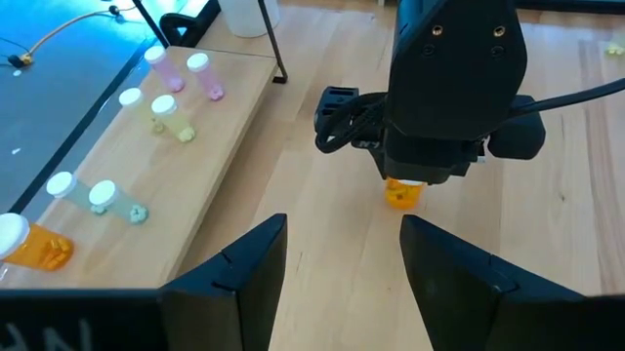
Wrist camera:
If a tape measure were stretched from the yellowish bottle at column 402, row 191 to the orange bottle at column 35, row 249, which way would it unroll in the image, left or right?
Left.
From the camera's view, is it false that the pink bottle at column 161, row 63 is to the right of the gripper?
Yes.
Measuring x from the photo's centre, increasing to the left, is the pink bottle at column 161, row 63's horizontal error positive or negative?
Positive.
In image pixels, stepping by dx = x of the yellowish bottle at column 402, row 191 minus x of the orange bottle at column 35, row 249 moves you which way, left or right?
Right.
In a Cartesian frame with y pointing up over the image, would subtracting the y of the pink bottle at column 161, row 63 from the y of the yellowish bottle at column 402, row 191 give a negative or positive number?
Negative.
